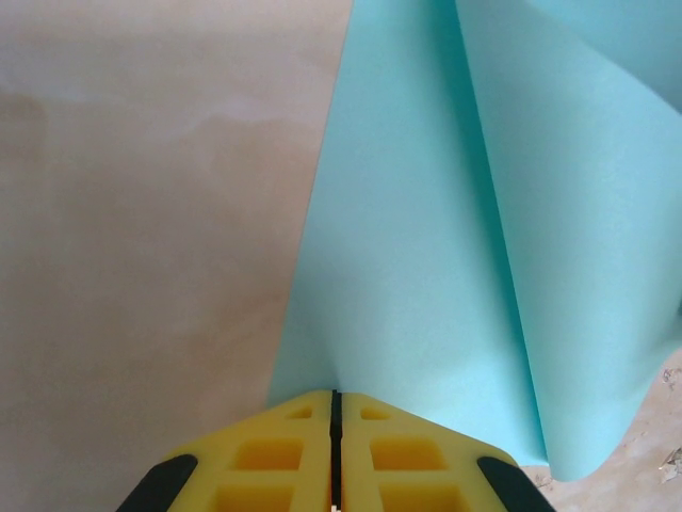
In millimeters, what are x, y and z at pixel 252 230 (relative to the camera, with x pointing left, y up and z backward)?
(15, 5, -79)

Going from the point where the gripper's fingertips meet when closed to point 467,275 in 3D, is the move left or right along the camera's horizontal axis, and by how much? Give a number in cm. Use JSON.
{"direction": "right", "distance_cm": 3.0}

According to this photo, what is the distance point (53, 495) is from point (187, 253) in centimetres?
5.4

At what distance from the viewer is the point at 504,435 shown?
0.379 ft

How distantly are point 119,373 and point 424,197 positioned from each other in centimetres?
6.9

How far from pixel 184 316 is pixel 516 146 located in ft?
0.242

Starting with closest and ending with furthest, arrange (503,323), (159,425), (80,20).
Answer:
(80,20) < (159,425) < (503,323)

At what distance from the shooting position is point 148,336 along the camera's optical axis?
77mm

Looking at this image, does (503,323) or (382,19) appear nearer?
(382,19)

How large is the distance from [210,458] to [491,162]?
7.7cm

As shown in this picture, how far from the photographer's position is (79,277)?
0.071 metres

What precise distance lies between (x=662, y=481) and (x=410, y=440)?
0.468 feet

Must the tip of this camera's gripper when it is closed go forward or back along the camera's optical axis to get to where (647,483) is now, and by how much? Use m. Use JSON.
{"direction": "forward", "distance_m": 0.055}

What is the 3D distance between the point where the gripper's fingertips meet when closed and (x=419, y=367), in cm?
2.2

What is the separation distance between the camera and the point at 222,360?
0.083 meters

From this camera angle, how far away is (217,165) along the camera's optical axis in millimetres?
74

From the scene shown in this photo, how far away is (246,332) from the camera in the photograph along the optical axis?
0.274 ft

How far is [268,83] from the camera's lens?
2.87 inches

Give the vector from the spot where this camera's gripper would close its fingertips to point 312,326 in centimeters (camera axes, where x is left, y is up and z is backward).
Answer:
(0.5, 2.0, 0.6)

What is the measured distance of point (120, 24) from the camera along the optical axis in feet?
0.209

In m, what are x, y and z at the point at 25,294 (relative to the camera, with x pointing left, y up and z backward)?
(0.051, -0.006, -0.069)

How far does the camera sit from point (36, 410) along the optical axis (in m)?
0.074

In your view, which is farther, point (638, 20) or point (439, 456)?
point (638, 20)

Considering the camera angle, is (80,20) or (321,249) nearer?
(80,20)

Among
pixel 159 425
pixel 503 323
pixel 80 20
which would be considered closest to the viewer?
pixel 80 20

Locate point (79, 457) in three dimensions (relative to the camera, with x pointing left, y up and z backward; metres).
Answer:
(0.048, -0.038, -0.079)

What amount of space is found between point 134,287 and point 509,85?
0.261ft
